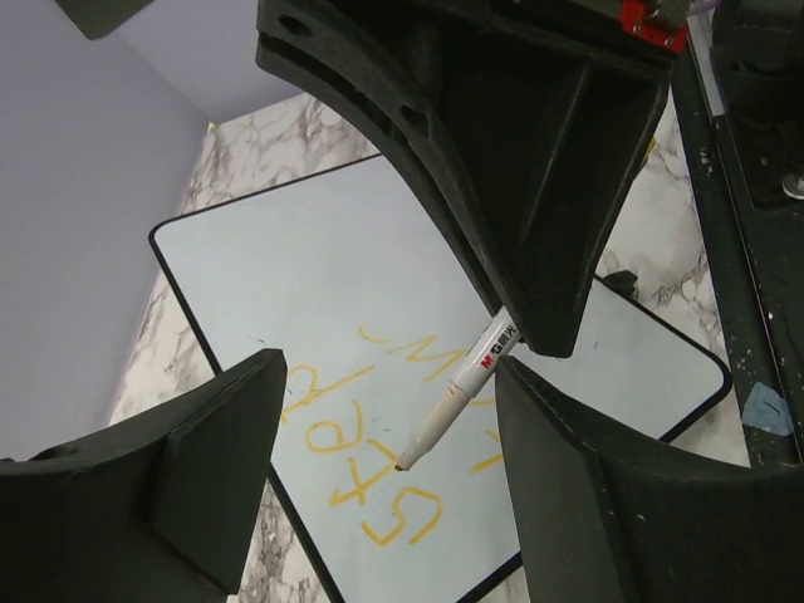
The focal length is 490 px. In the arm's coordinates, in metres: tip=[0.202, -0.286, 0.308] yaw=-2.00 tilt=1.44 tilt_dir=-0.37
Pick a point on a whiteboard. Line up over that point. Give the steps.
Whiteboard: at (331, 269)
Going straight down, the gripper lands at: (571, 508)
Error right in the picture ≈ -0.141 m
Error up in the picture ≈ 0.182 m
Picture right, in the arm's axes = (cos(yaw), sin(yaw)) = (cos(-2.00), sin(-2.00)) = (-0.416, -0.909)
Picture up, in the arm's axes = (-sin(yaw), cos(yaw)) = (0.909, -0.416)
Move = error right * picture right + error up * picture up = -0.141 * (-0.416, -0.909) + 0.182 * (0.909, -0.416) = (0.224, 0.052) m
Goal = tip + move = (0.202, -0.286) + (0.224, 0.052) = (0.426, -0.234) m
Distance to move = sqrt(0.224^2 + 0.052^2) = 0.230 m
Already lined up (within 0.02 m)? 0.230 >= 0.02, so no
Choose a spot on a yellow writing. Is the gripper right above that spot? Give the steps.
Yellow writing: at (342, 445)
Going straight down, the gripper lands at: (571, 508)
Error right in the picture ≈ -0.101 m
Error up in the picture ≈ 0.022 m
Picture right, in the arm's axes = (cos(yaw), sin(yaw)) = (cos(-2.00), sin(-2.00)) = (-0.416, -0.909)
Picture up, in the arm's axes = (-sin(yaw), cos(yaw)) = (0.909, -0.416)
Move = error right * picture right + error up * picture up = -0.101 * (-0.416, -0.909) + 0.022 * (0.909, -0.416) = (0.062, 0.083) m
Goal = tip + move = (0.202, -0.286) + (0.062, 0.083) = (0.264, -0.203) m
Distance to move = sqrt(0.062^2 + 0.083^2) = 0.104 m
Lined up (within 0.02 m)? 0.104 >= 0.02, so no
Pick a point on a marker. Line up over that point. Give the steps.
Marker: at (479, 364)
Going straight down, the gripper lands at: (571, 508)
Error right in the picture ≈ 0.026 m (measured in the arm's xy plane; from this camera angle, the point appears left of the landing spot)
Error up in the picture ≈ 0.000 m
Picture right, in the arm's axes = (cos(yaw), sin(yaw)) = (cos(-2.00), sin(-2.00)) = (-0.416, -0.909)
Picture up, in the arm's axes = (-sin(yaw), cos(yaw)) = (0.909, -0.416)
Move = error right * picture right + error up * picture up = 0.026 * (-0.416, -0.909) + 0.000 * (0.909, -0.416) = (-0.011, -0.024) m
Goal = tip + move = (0.202, -0.286) + (-0.011, -0.024) = (0.191, -0.310) m
Distance to move = sqrt((-0.011)^2 + (-0.024)^2) = 0.026 m
Already lined up (within 0.02 m)? 0.026 >= 0.02, so no
